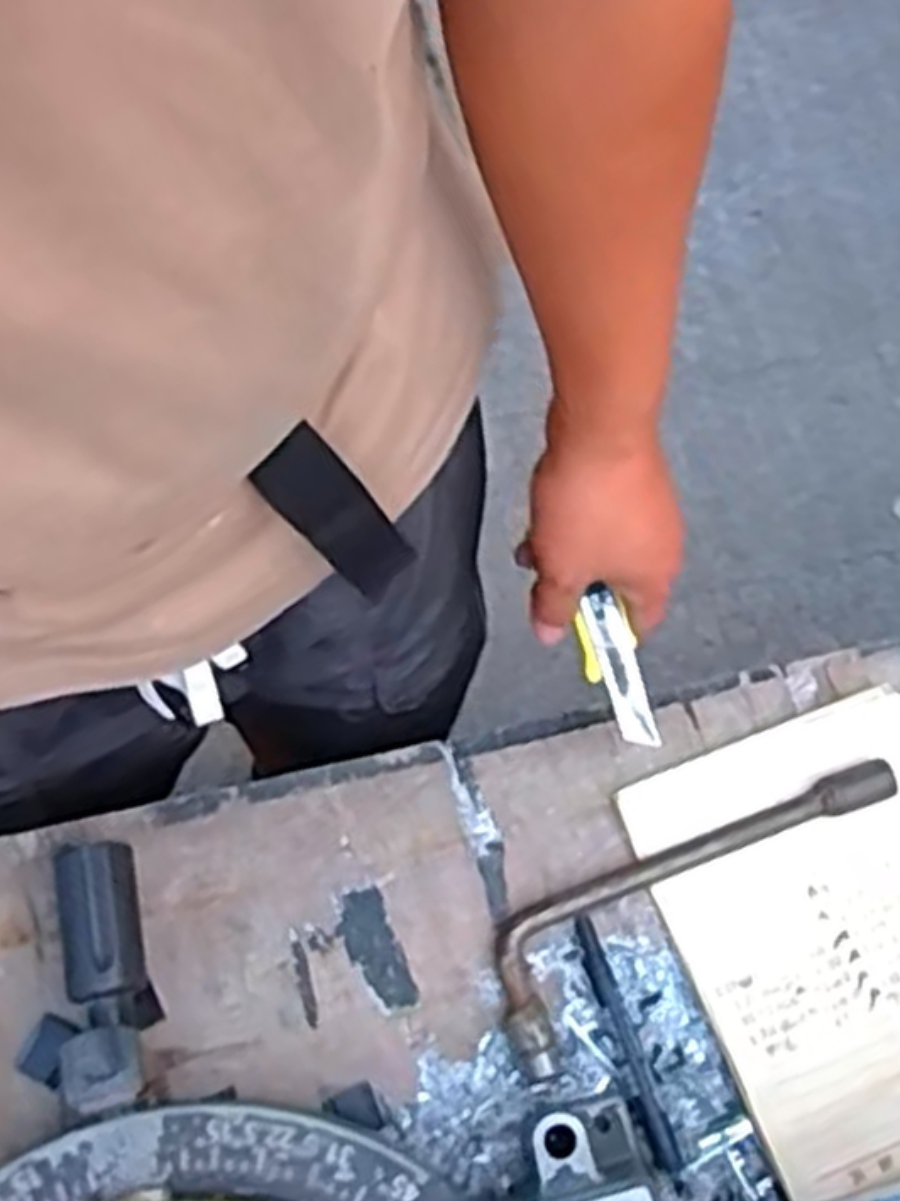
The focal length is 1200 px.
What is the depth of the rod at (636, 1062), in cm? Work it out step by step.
Edge pixels: (581, 914), (674, 1175)
Real span ≈ 14.7 cm
Apparent span = √((674 − 581)² + (1175 − 914)²) = 277 px
Distance from the camera = focal length × real span / apparent span = 1200 × 14.7 / 277 = 63.7 cm
